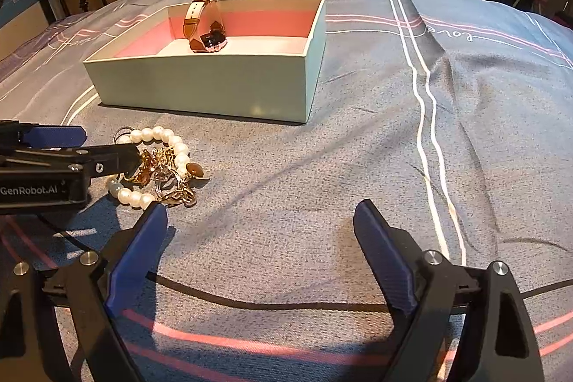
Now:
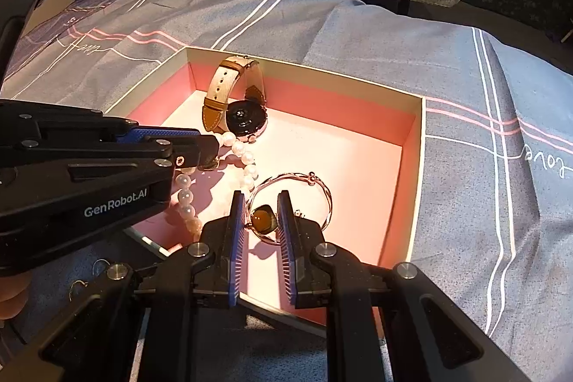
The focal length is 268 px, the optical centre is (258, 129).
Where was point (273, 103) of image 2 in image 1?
[230, 31]
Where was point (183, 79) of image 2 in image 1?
[165, 29]
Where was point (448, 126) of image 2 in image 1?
[359, 25]
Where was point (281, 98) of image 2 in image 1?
[235, 26]
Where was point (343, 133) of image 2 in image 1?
[279, 37]
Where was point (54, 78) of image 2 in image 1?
[54, 64]
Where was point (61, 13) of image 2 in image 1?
[43, 33]
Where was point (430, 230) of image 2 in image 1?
[349, 65]
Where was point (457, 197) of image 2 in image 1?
[368, 52]
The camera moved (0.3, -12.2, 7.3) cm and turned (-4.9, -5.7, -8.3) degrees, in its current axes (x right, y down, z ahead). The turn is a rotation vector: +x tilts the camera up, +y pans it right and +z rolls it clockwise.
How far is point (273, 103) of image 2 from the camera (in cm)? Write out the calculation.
Same point in image 1: (230, 31)
Lens distortion: too large to triangulate
Depth ≈ 21.9 cm
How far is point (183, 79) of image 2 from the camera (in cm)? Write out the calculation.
Same point in image 1: (165, 29)
Lens distortion: too large to triangulate
Depth ≈ 23.3 cm
